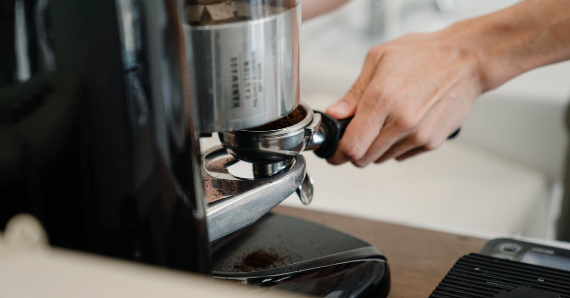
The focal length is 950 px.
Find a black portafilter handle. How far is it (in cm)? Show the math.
Pixel: (337, 132)
Edges: (324, 133), (460, 130)
Apparent size = √((460 - 324)² + (133 - 130)²) = 136 px
Real size ≈ 9.5 cm
Depth = focal length · real size / apparent size = 950 · 9.5 / 136 = 66.4 cm
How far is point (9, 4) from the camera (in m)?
0.435
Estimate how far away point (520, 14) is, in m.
0.719
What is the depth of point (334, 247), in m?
0.640
